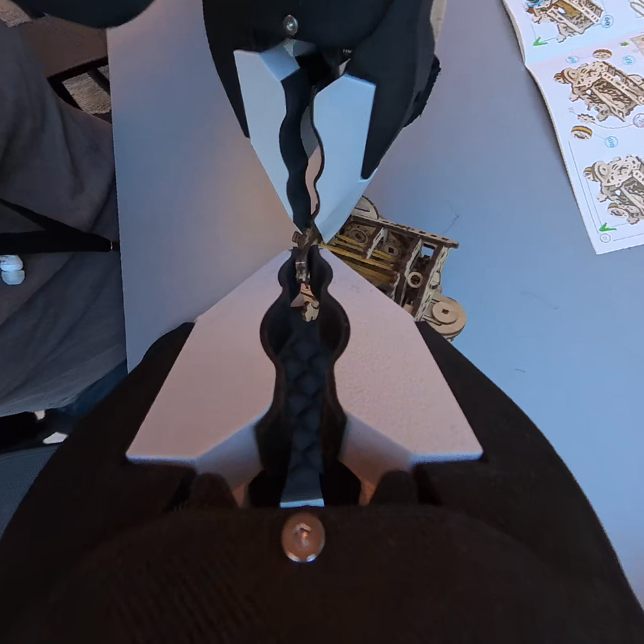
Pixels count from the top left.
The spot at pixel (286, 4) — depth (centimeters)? 11.0 centimeters
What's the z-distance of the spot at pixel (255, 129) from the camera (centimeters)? 16.2 centimeters
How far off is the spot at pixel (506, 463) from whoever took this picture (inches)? 2.7 inches
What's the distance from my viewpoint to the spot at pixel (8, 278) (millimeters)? 231 millimeters
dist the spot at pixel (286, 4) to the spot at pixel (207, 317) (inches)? 4.2 inches
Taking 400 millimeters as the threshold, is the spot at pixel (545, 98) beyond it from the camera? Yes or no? no
